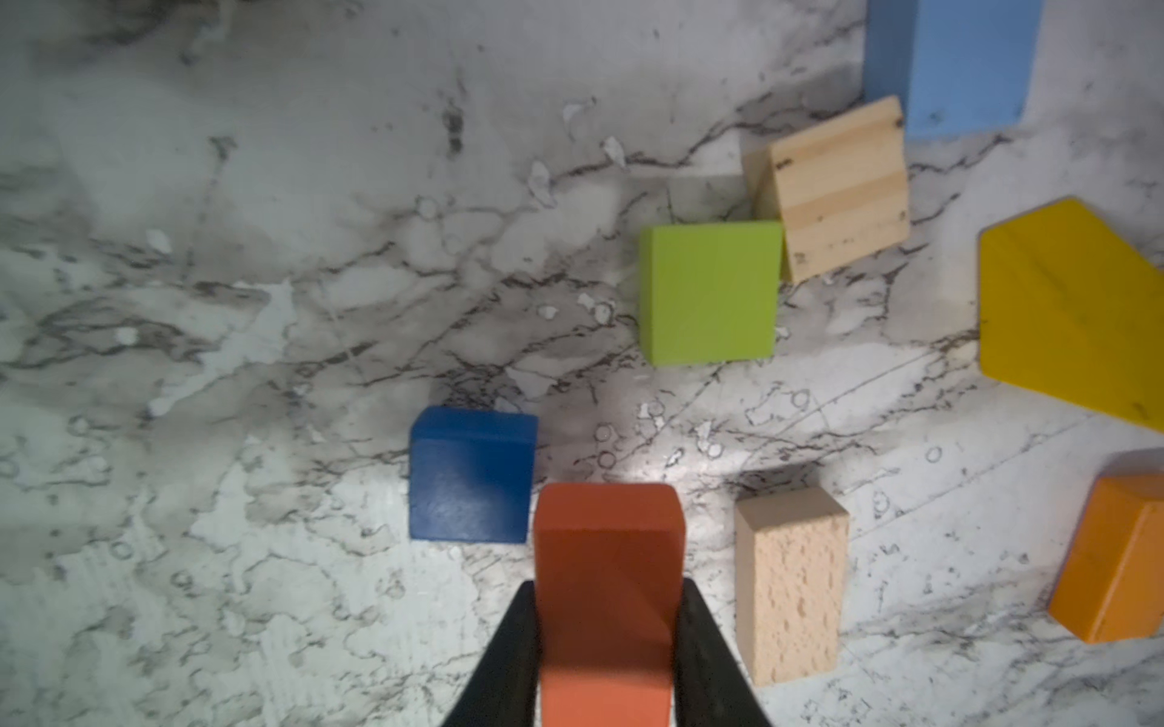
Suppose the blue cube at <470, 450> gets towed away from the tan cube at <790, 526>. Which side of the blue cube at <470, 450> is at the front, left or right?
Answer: left
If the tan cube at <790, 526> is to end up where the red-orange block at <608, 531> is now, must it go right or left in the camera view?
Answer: left
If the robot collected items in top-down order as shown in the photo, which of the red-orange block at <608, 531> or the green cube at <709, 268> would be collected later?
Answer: the red-orange block
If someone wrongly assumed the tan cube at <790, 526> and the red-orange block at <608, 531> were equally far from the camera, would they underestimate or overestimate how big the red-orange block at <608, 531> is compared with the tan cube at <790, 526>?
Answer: overestimate
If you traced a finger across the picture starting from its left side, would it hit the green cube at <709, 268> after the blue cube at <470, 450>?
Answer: yes
